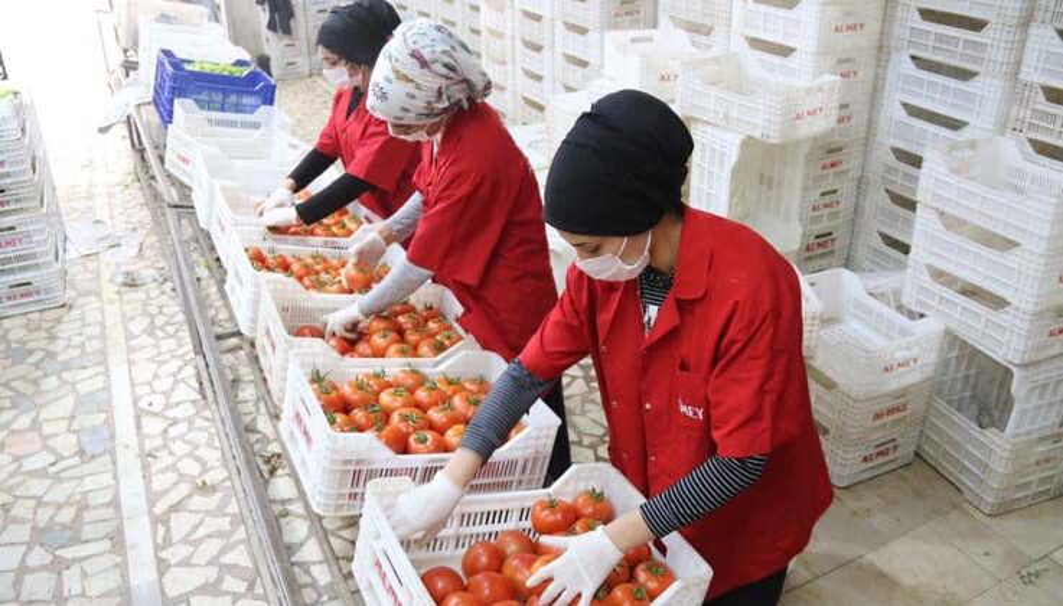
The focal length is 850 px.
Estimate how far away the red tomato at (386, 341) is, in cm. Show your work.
Endpoints: (368, 343), (401, 343)
Actual size ≈ 10.3 cm
Size in pixels = 401 − 368 = 33 px
Distance from the camera = focal length × actual size ÷ size in pixels = 850 × 10.3 ÷ 33 = 265.3 cm
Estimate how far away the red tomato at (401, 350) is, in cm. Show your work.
Endpoints: (385, 351), (415, 351)
Actual size ≈ 9.1 cm
Size in pixels = 415 − 385 = 30 px
Distance from the camera = focal length × actual size ÷ size in pixels = 850 × 9.1 ÷ 30 = 257.8 cm
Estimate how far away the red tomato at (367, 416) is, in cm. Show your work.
Endpoints: (349, 417), (385, 417)
Actual size ≈ 9.6 cm
Size in pixels = 385 − 349 = 36 px
Distance from the camera = focal length × actual size ÷ size in pixels = 850 × 9.6 ÷ 36 = 226.7 cm
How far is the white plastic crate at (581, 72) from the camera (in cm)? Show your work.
Endpoints: (556, 72), (601, 72)
Actual size ≈ 30.2 cm
Size in pixels = 601 − 556 = 45 px
Distance from the camera = focal length × actual size ÷ size in pixels = 850 × 30.2 ÷ 45 = 570.4 cm
